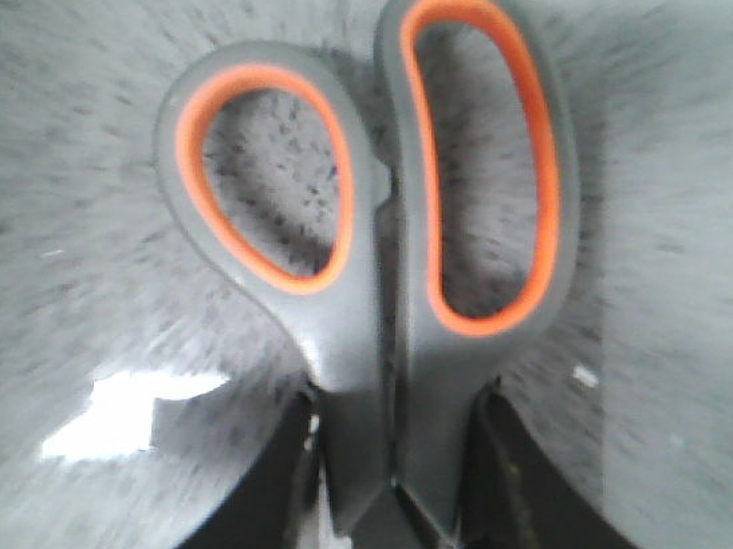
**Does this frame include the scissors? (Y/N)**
Y

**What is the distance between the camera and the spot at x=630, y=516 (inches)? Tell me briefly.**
About 5.2 inches from the camera.

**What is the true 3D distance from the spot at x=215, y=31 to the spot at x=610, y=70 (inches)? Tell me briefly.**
Just about 3.0 inches.

